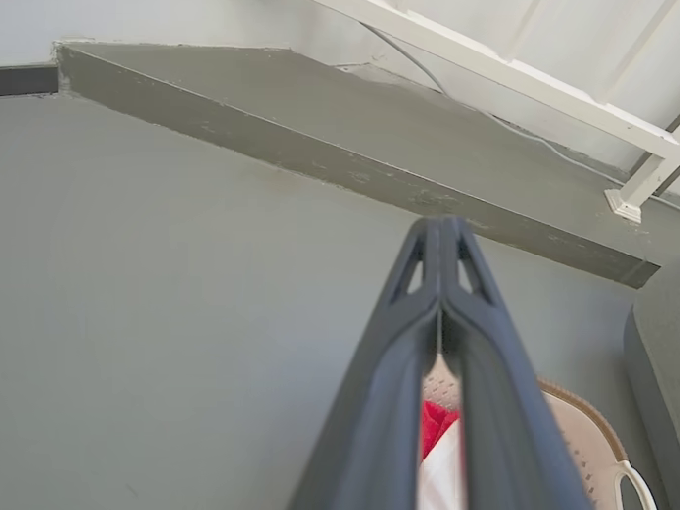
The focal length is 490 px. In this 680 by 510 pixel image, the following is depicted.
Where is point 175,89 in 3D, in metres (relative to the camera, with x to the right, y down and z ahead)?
(-0.231, -0.236, 0.710)

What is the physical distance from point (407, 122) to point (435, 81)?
17.0cm

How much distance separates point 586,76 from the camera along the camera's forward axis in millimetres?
882

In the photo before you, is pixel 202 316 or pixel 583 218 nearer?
pixel 202 316

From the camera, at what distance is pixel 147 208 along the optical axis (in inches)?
25.68

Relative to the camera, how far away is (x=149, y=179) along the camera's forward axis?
26.85 inches

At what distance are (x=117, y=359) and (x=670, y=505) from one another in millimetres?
659

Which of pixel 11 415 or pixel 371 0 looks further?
pixel 371 0

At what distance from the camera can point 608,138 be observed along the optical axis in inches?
38.03

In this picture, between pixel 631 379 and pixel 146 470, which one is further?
pixel 631 379

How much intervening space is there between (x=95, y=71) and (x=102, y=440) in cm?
49.2

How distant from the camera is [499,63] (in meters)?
0.73

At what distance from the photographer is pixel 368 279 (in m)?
0.69

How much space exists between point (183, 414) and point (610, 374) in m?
0.60

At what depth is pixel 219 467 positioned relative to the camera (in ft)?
1.61

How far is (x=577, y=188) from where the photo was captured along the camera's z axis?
91.3 cm

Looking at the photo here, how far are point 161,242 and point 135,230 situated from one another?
0.110 ft

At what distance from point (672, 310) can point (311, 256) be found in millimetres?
493

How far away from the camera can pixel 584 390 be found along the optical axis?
0.67 meters

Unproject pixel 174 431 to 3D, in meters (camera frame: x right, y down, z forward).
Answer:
(-0.152, 0.164, 0.499)

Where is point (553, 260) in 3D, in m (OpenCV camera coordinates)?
(0.390, 0.013, 0.847)
